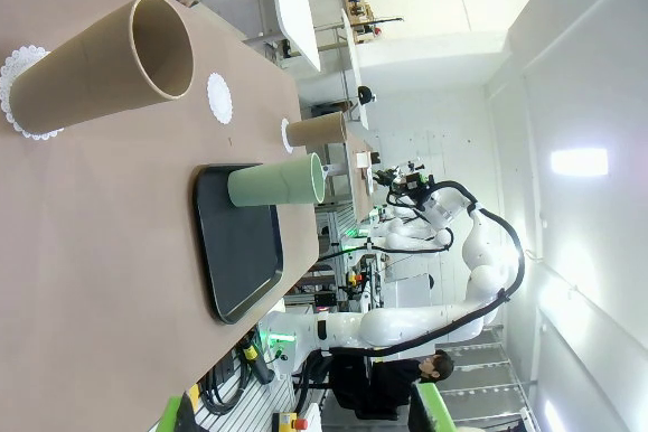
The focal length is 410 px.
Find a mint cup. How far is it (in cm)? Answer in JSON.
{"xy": [293, 181], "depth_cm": 65.4}
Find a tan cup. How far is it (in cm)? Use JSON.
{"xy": [129, 62], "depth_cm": 23.6}
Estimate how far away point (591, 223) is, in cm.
254.1
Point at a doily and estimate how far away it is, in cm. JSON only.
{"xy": [218, 92], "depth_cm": 69.7}
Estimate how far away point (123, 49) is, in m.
0.23
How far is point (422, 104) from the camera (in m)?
5.32
